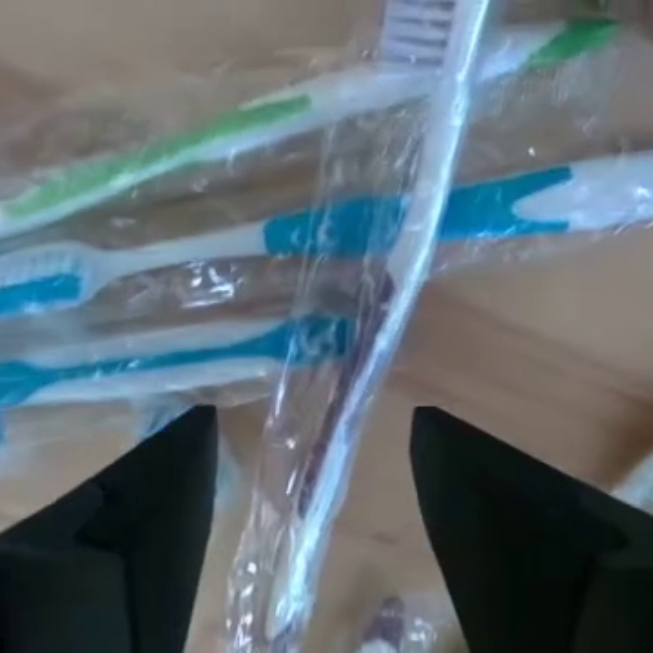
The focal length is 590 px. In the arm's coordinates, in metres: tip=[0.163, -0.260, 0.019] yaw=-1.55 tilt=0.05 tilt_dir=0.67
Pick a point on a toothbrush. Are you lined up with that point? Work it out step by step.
Toothbrush: pixel (599, 193)
Going straight down, the gripper lands at: (309, 378)
Error right in the image ≈ 0.055 m
Error up in the image ≈ 0.042 m
Image right, in the arm's axes = (cos(yaw), sin(yaw)) = (cos(-1.55), sin(-1.55)) = (0.021, -1.000)
Image up, in the arm's axes = (-sin(yaw), cos(yaw)) = (1.000, 0.021)
Move = error right · image right + error up · image up = 0.055 · (0.021, -1.000) + 0.042 · (1.000, 0.021) = (0.043, -0.054) m
Goal = tip + move = (0.163, -0.260) + (0.043, -0.054) = (0.206, -0.314) m
Distance to move = √(0.043² + (-0.054)²) = 0.069 m
Lined up (within 0.02 m)? 0.069 ≥ 0.02, so no
